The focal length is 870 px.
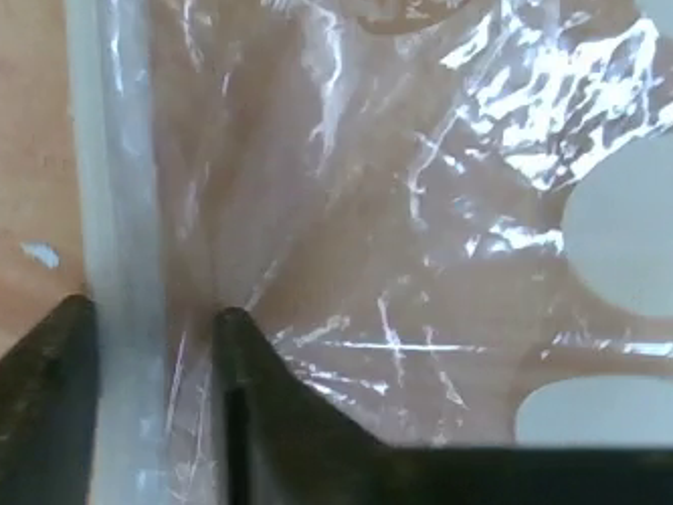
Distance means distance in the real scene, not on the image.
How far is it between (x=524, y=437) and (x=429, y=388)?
20 mm

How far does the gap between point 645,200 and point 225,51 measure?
73 mm

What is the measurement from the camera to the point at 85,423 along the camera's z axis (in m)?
0.13

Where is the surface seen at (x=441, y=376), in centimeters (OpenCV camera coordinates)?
(1.8, 2.2, 15.9)

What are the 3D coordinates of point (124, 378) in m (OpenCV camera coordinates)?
(-0.038, 0.022, 0.151)

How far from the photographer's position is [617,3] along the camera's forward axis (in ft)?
0.46

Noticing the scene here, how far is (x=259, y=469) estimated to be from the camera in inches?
3.16

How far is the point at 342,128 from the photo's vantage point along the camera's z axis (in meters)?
0.14

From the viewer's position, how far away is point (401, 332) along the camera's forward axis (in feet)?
0.51

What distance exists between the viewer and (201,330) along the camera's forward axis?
150 mm

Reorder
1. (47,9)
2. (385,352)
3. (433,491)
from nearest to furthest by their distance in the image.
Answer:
(433,491) < (47,9) < (385,352)

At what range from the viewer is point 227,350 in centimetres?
11.9

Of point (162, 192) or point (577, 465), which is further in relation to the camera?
point (162, 192)

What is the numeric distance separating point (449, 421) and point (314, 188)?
5.0 centimetres

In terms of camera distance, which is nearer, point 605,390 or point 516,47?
point 516,47

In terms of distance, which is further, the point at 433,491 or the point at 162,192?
the point at 162,192

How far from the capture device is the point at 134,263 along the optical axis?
14.4 centimetres

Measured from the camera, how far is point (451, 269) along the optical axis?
152mm

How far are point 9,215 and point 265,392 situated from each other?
63 mm

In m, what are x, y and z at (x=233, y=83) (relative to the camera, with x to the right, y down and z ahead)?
(-0.017, -0.027, 0.135)

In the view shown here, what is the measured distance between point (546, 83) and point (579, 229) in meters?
0.03

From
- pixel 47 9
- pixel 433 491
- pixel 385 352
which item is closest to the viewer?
pixel 433 491
